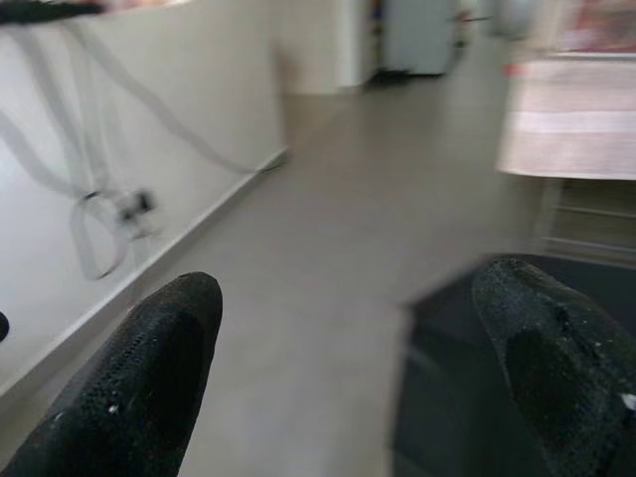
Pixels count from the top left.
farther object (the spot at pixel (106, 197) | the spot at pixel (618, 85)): The spot at pixel (106, 197)
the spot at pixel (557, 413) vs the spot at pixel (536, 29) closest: The spot at pixel (557, 413)
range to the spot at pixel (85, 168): 1048 millimeters
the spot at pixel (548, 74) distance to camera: 723 millimeters
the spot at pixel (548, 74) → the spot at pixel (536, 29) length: 112 millimeters
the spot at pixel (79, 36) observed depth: 969 millimeters
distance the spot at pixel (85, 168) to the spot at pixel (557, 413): 1194 millimeters
